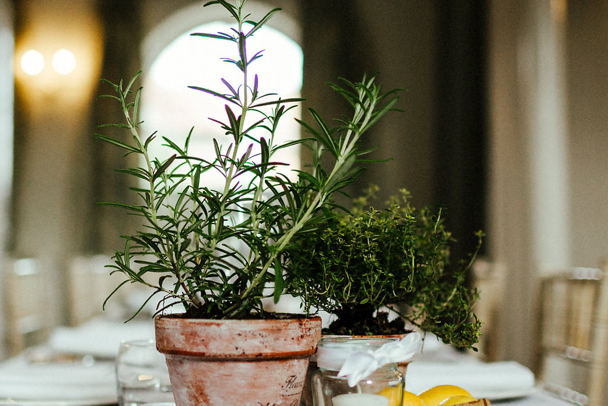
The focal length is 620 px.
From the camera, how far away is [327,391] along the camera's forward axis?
528 millimetres

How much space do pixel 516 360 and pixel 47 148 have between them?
12.0 feet

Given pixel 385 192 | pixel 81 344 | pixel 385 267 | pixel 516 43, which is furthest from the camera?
pixel 385 192

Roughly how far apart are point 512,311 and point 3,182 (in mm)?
2862

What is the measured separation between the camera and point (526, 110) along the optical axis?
329 centimetres

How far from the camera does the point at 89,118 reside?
15.5ft

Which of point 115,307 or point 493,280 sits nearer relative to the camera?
point 493,280

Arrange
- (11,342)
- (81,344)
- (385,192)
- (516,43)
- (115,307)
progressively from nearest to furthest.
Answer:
(81,344)
(11,342)
(115,307)
(516,43)
(385,192)

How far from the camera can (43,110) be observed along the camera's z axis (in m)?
4.75

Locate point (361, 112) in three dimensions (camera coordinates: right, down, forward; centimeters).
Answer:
(5, -8, 55)

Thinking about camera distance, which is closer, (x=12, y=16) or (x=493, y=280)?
(x=493, y=280)

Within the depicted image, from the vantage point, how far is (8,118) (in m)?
3.48

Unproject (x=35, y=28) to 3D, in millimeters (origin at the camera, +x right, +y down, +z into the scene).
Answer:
(-2142, -1392, 4801)

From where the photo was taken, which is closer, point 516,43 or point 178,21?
point 516,43

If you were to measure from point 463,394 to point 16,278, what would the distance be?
1.70 meters

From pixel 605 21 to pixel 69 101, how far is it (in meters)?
3.68

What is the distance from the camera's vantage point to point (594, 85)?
3.28 meters

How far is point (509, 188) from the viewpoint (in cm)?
345

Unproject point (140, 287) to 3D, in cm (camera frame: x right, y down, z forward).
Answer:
(-114, 59, 422)

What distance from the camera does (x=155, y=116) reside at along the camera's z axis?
513cm

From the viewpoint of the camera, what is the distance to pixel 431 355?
139 cm

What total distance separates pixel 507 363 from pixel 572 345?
0.67 metres

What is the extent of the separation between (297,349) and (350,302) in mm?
116
